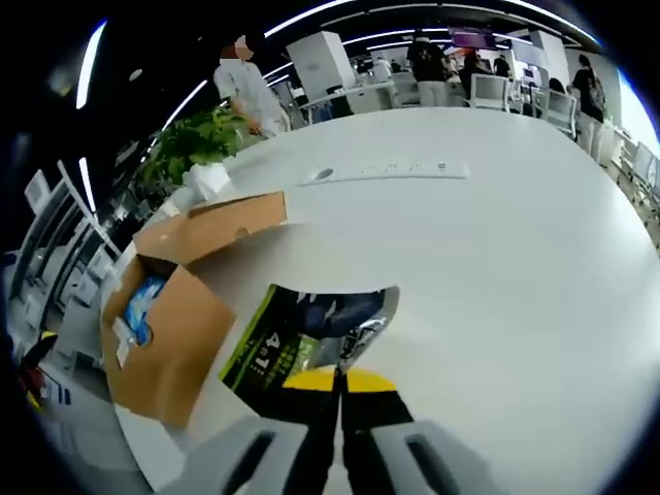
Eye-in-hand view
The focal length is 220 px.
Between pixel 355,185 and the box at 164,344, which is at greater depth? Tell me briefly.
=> Probably pixel 355,185.
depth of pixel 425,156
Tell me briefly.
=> I'd estimate 34.7 centimeters.
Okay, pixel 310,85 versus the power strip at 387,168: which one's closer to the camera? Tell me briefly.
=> The power strip at 387,168 is nearer the lens.
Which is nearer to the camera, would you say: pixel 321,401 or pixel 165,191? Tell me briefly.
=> That would be pixel 321,401.
